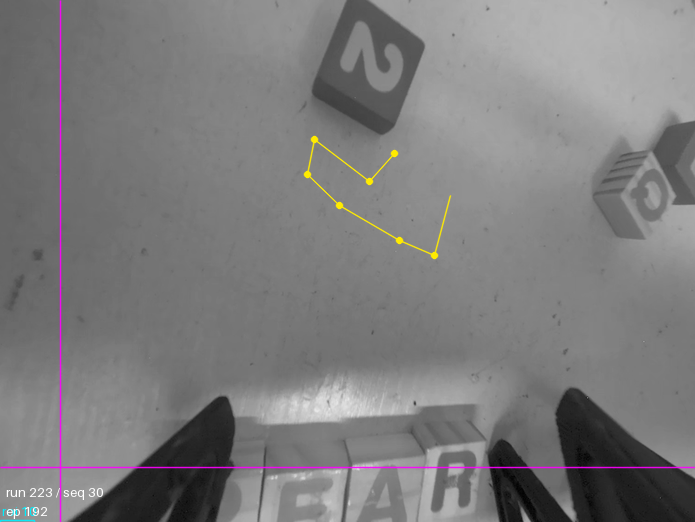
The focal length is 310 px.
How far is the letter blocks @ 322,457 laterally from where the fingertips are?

left by 1 inch

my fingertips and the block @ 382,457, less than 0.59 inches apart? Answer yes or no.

no

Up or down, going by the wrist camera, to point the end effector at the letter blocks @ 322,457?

down

